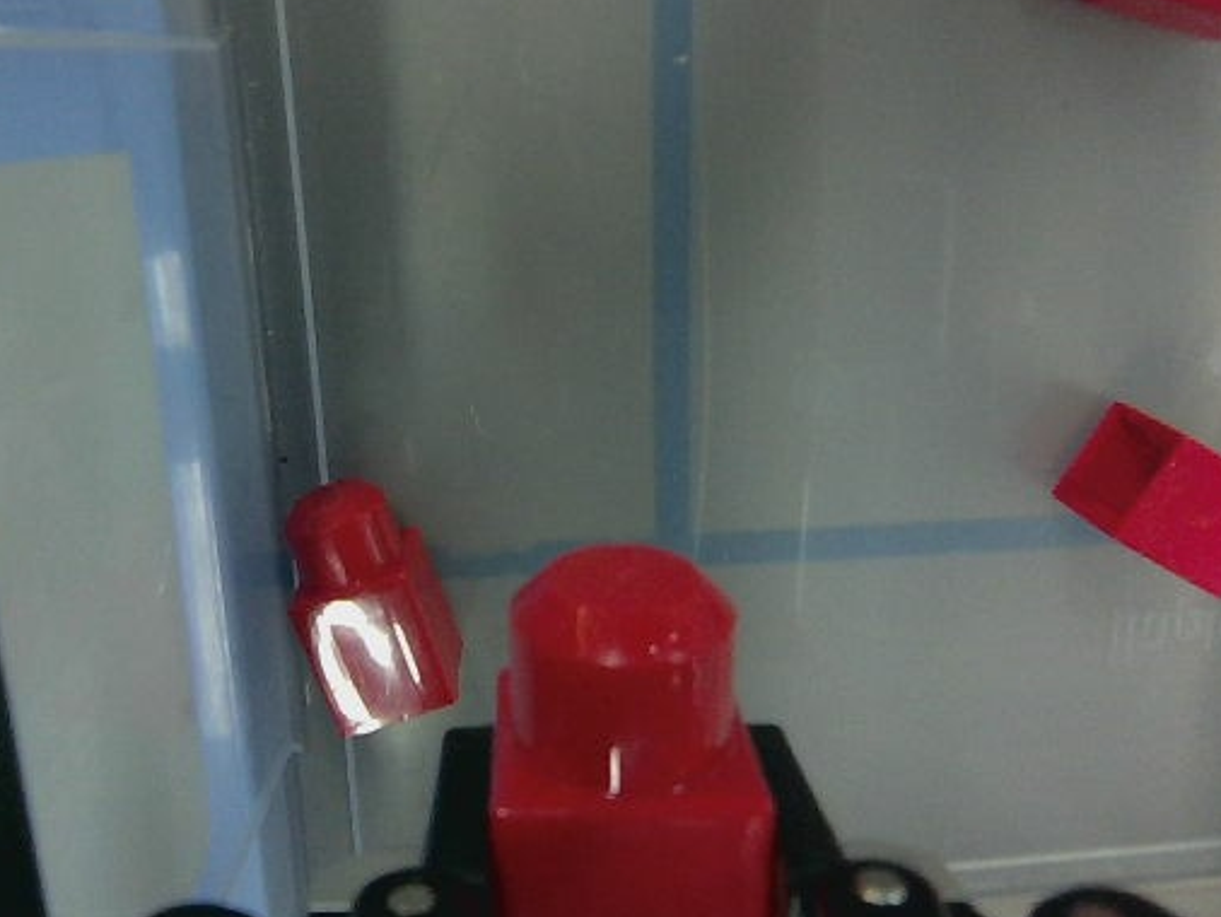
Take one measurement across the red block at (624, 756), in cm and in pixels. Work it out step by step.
Actual size ≈ 3.1 cm
Edge pixels: (495, 756), (756, 756)
Size in pixels = 756 − 495 = 261 px
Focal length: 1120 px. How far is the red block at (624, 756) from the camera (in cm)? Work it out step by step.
Depth = focal length × actual size ÷ size in pixels = 1120 × 3.1 ÷ 261 = 13.3 cm
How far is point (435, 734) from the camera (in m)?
0.318
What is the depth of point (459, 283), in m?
0.288
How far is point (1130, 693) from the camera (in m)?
0.328
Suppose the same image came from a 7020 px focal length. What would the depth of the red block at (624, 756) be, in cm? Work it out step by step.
Depth = focal length × actual size ÷ size in pixels = 7020 × 3.1 ÷ 261 = 83.4 cm
